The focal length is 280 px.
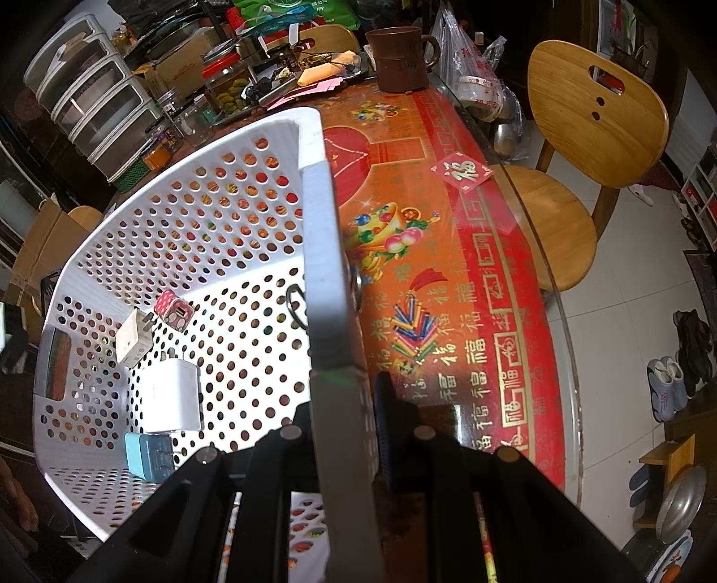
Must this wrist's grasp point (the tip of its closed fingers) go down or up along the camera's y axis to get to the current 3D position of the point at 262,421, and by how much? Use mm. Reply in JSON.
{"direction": "down", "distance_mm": 43}

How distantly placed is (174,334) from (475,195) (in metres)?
0.314

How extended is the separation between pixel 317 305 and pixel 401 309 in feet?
0.453

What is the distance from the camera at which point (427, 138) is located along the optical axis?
0.275m

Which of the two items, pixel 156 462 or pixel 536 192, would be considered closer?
pixel 156 462

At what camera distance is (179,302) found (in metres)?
0.212

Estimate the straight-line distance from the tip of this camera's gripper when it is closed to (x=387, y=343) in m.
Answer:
0.063

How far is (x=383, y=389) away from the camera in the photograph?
102 millimetres

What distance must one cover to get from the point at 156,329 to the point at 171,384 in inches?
3.87

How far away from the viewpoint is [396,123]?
30.3cm

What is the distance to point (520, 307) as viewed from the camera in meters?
0.172

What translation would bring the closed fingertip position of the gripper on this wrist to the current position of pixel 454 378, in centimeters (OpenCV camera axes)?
(6.3, 0.9, 3.7)

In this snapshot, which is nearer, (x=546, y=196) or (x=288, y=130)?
(x=288, y=130)

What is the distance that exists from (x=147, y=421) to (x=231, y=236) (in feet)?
0.558

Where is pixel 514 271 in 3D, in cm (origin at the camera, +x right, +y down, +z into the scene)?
(12.2, -2.8, 18.4)

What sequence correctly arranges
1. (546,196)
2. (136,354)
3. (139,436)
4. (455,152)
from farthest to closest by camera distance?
(546,196)
(455,152)
(136,354)
(139,436)

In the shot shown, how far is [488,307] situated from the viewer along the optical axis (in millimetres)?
179

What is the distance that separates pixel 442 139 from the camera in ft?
0.882

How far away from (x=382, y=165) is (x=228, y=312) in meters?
0.214

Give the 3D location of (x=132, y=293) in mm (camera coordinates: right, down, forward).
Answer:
(-239, -16, 224)

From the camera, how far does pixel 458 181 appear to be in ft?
0.768

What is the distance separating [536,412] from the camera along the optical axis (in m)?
0.141

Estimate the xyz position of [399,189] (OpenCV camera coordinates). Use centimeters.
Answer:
(4.3, -11.4, 24.6)

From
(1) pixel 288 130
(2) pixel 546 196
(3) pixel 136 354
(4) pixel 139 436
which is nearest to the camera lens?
(1) pixel 288 130

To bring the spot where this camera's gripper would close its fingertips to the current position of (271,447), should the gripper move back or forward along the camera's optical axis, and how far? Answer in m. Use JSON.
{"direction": "back", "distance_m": 0.062}

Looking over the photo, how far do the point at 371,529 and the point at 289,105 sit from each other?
0.577 metres

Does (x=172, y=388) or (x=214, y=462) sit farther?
(x=172, y=388)
